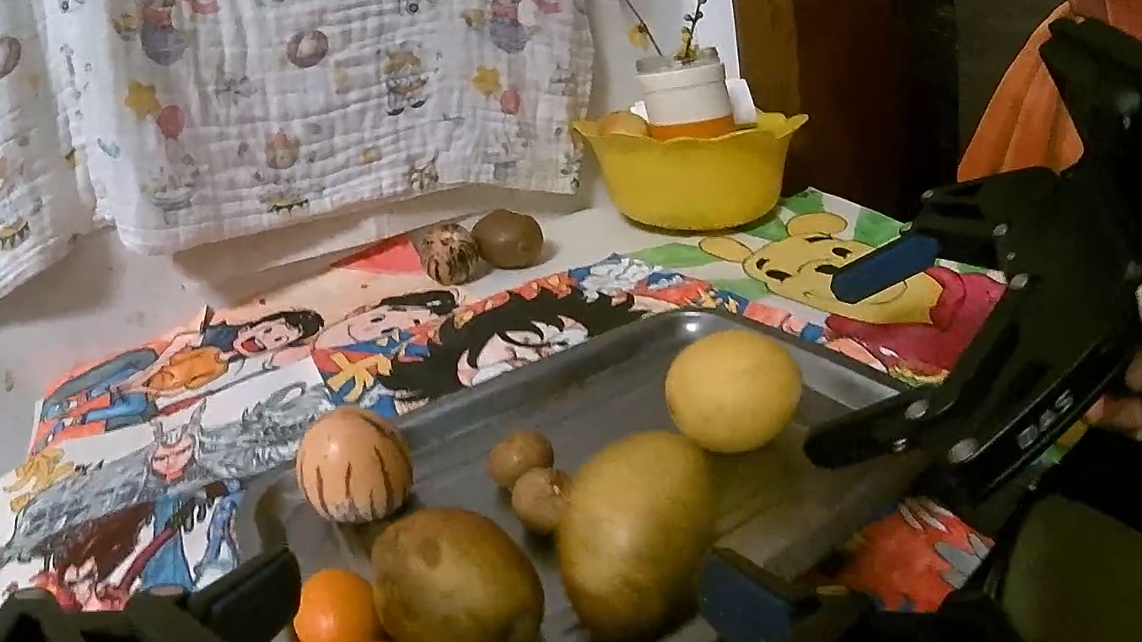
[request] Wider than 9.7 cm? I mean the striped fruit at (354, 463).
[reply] No.
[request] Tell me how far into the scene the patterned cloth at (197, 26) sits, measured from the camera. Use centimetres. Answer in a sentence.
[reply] In this image, the depth of the patterned cloth at (197, 26) is roughly 38.5 cm.
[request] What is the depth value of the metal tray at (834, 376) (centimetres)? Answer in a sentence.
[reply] The distance between the lens and the metal tray at (834, 376) is 29.5 cm.
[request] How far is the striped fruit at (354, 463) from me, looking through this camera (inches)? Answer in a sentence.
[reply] Relative to the camera, the striped fruit at (354, 463) sits at a depth of 10.1 in.
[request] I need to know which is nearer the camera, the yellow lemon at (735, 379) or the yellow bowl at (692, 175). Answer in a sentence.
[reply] Between the yellow lemon at (735, 379) and the yellow bowl at (692, 175), the lens is nearest to the yellow lemon.
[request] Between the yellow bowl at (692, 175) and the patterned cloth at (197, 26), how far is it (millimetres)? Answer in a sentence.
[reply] The estimated distance from the yellow bowl at (692, 175) to the patterned cloth at (197, 26) is 424 mm.
